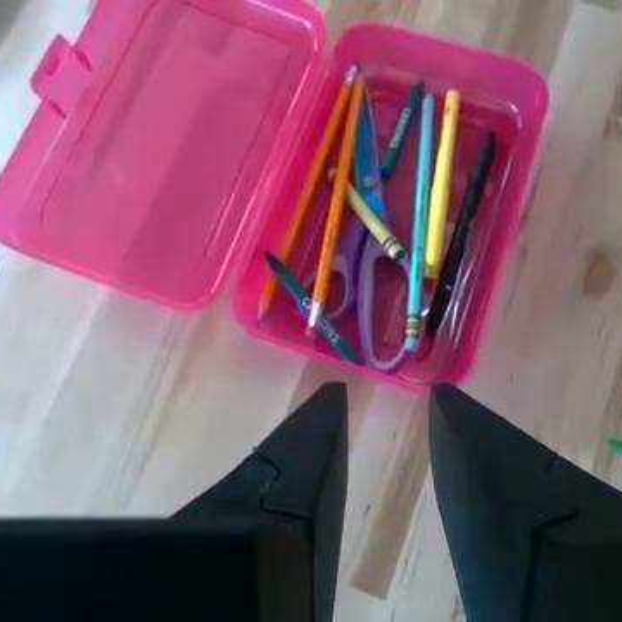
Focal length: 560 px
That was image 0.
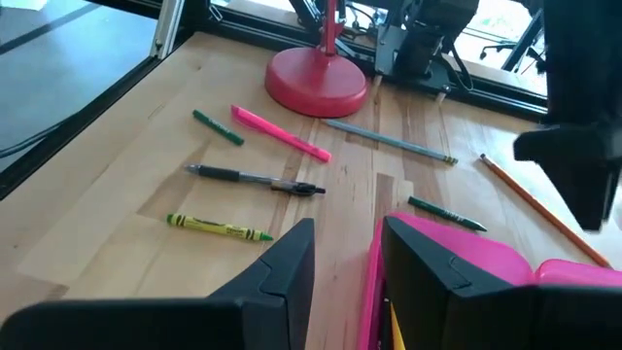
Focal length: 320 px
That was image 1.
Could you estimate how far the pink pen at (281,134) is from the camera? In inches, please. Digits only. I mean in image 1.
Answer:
14.5
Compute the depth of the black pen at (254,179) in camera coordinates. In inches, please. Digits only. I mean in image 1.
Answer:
12.4
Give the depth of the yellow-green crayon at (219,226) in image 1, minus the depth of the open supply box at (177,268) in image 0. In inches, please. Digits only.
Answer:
-3.4
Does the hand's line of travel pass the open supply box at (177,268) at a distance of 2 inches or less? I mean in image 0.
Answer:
no
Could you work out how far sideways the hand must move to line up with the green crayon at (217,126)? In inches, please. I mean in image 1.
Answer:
left: 4.9
